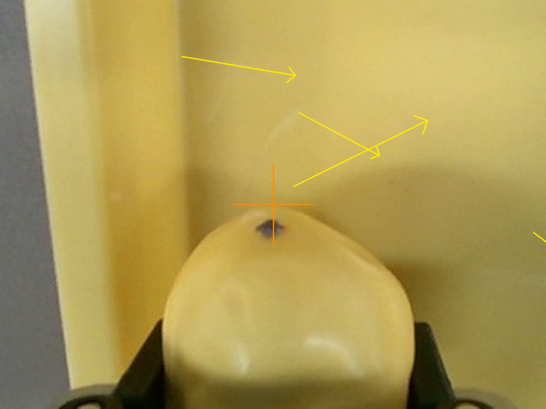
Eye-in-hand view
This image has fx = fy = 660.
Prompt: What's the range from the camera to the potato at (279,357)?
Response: 0.12 metres

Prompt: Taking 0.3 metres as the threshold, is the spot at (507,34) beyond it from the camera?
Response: no

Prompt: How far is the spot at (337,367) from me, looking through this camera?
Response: 0.12 metres

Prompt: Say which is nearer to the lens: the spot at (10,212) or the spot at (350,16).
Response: the spot at (350,16)

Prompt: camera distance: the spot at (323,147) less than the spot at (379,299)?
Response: no

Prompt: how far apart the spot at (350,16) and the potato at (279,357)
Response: 0.08 metres

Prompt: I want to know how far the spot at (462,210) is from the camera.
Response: 0.17 metres

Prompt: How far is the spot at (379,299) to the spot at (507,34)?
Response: 0.07 metres

